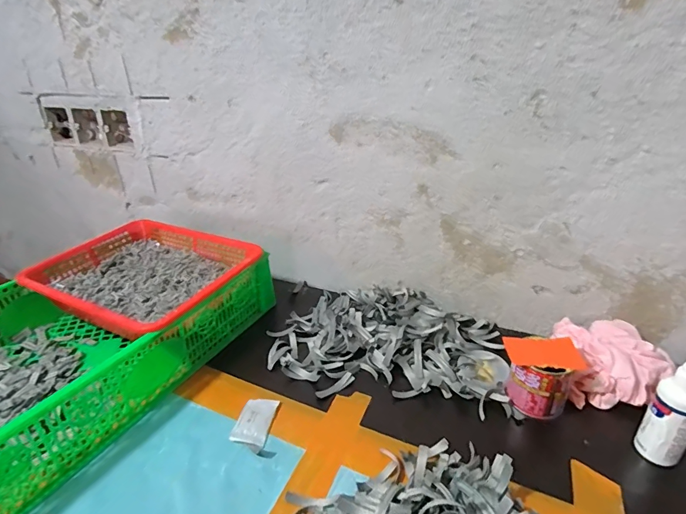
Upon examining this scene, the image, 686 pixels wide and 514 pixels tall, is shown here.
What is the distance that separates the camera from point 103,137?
82.5 cm

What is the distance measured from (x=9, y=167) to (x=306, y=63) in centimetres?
87.9

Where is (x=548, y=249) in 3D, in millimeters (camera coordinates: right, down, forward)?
(280, -11, 553)

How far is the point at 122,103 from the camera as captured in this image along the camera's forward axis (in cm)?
77.1

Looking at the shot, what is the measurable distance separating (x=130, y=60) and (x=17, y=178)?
553 mm

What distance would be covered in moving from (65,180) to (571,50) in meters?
1.02

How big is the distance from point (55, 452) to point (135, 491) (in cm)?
9.8

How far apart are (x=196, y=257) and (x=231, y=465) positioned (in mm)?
367

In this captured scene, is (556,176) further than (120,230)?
No

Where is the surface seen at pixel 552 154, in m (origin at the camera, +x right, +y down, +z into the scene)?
(0.261, -0.128, 0.504)

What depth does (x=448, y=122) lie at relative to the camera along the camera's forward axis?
1.764ft

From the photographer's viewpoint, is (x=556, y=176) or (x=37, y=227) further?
(x=37, y=227)

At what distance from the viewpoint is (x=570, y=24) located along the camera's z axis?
1.459 ft

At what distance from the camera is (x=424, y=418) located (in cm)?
48.8

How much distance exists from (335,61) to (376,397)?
1.500ft

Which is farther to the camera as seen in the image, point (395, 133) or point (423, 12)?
point (395, 133)

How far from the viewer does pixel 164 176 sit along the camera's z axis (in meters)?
0.81

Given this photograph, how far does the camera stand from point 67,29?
744 millimetres

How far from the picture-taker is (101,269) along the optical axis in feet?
2.21

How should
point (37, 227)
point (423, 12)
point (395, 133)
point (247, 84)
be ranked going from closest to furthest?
point (423, 12) → point (395, 133) → point (247, 84) → point (37, 227)

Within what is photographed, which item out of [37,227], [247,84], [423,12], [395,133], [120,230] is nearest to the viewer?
[423,12]

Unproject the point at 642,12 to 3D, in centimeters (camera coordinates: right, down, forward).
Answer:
(30.8, -25.1, 41.6)

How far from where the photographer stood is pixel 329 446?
0.45 metres
